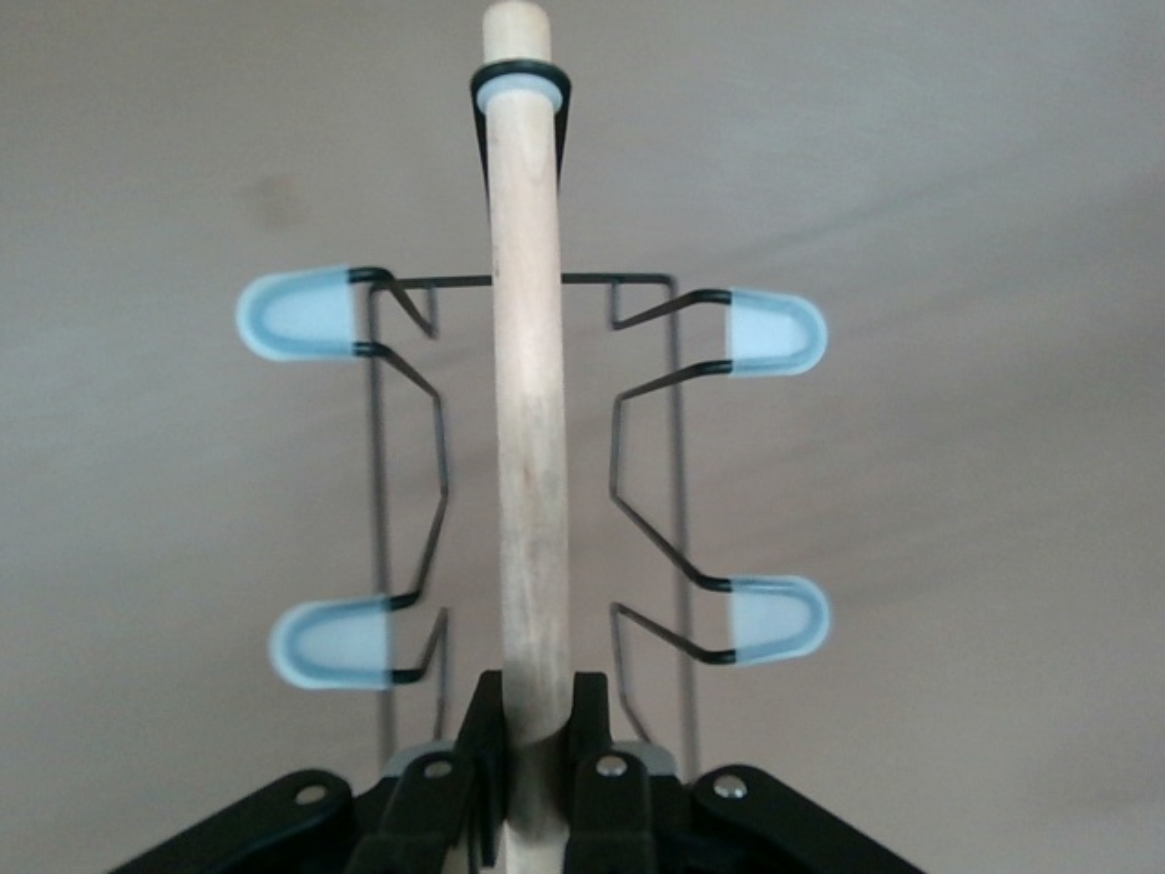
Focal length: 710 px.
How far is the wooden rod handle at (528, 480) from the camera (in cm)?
14.0
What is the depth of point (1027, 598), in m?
0.485
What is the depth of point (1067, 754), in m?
0.507
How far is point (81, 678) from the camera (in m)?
0.489
